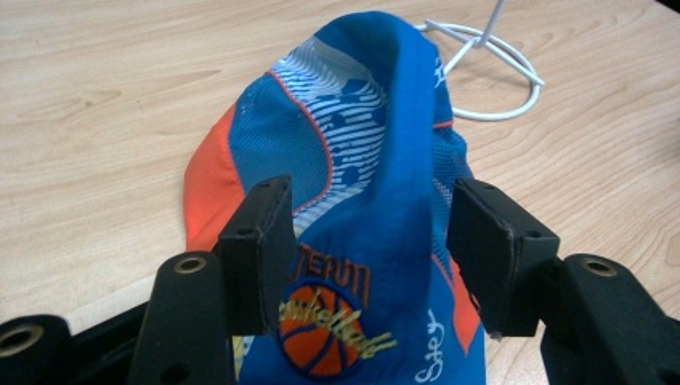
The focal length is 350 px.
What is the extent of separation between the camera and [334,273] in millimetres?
109

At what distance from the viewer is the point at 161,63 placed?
10.71 inches

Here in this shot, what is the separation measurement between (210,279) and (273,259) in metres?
0.02

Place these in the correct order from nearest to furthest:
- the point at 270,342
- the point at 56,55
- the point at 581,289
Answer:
the point at 581,289 < the point at 270,342 < the point at 56,55

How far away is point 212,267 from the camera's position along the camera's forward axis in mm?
70

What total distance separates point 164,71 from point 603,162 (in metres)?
0.35

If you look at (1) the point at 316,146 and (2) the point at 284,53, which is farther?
(2) the point at 284,53

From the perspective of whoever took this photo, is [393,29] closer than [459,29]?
Yes

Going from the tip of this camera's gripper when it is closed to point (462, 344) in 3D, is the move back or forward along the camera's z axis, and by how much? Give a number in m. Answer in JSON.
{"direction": "forward", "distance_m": 0.028}

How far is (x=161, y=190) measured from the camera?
20.6 centimetres

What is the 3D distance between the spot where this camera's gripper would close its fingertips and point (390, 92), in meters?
0.04

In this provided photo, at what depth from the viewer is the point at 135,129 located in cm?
23.1

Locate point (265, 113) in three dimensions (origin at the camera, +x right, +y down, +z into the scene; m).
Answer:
(-0.040, -0.043, 0.188)

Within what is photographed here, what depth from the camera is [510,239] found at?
7.4cm

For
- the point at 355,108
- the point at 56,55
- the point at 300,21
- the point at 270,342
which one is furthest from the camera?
the point at 300,21

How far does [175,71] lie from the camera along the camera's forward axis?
0.883ft

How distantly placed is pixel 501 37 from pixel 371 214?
0.34 meters

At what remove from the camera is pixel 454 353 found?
0.14 metres

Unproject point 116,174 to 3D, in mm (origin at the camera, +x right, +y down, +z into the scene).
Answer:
(-135, -11, 209)

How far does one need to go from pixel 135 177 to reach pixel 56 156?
51 mm

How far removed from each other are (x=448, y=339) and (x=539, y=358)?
8.3 cm

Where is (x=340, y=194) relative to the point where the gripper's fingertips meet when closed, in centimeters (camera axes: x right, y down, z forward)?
(-0.9, -0.7, 4.6)

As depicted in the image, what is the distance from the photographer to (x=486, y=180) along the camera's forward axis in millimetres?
242

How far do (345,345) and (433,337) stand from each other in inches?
1.18

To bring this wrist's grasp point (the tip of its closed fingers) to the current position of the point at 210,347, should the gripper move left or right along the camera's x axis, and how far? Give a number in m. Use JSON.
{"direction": "left", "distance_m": 0.029}

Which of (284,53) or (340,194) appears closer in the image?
(340,194)

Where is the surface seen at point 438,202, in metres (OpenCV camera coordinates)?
(0.045, 0.005, 0.161)
